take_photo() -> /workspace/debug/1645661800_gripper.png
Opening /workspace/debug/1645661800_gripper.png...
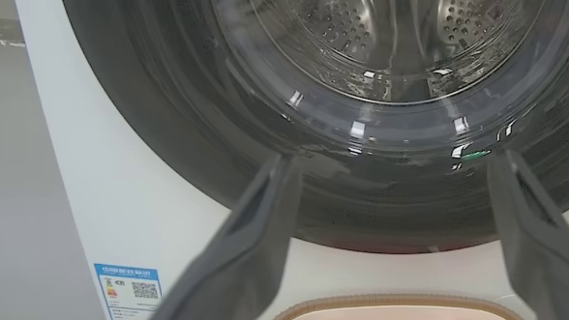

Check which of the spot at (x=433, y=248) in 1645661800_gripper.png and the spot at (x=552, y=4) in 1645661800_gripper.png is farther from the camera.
The spot at (x=433, y=248) in 1645661800_gripper.png

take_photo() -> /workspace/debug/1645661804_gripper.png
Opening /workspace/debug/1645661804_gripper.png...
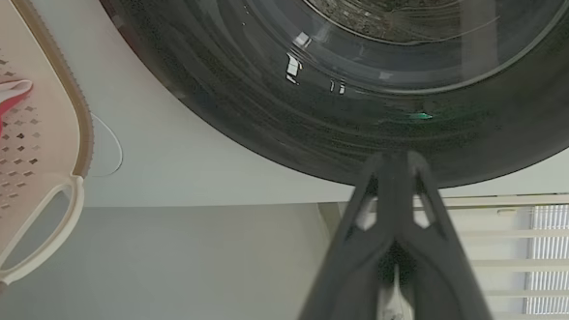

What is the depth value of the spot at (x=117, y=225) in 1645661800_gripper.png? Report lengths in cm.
56.2 cm

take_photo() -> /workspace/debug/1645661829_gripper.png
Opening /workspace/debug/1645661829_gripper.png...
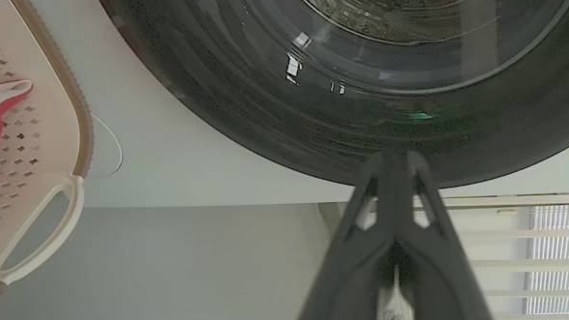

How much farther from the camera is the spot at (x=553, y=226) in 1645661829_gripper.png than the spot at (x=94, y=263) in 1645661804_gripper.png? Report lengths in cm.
91.5 cm

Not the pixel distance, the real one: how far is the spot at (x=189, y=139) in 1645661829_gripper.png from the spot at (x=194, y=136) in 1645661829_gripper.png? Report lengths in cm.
0.8 cm

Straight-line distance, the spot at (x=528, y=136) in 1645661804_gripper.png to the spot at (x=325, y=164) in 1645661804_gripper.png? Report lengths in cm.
20.0 cm

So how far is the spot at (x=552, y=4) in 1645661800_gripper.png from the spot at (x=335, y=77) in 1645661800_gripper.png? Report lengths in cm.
20.0 cm

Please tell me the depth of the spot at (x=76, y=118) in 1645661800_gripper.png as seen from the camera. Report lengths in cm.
48.7 cm

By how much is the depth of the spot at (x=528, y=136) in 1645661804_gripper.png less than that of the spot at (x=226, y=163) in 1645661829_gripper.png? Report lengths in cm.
12.2 cm

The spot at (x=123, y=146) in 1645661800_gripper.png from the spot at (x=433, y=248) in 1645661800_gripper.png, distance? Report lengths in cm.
31.3 cm

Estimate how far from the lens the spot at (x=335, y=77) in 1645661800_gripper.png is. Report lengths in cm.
42.7 cm

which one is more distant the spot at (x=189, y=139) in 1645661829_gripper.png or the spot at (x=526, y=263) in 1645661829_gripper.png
The spot at (x=526, y=263) in 1645661829_gripper.png

